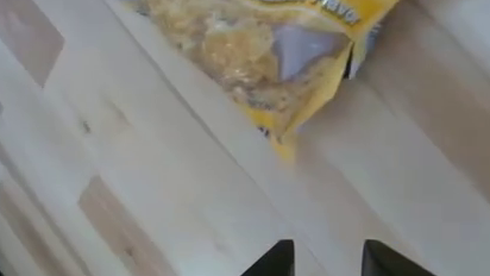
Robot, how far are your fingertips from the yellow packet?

9.8 cm

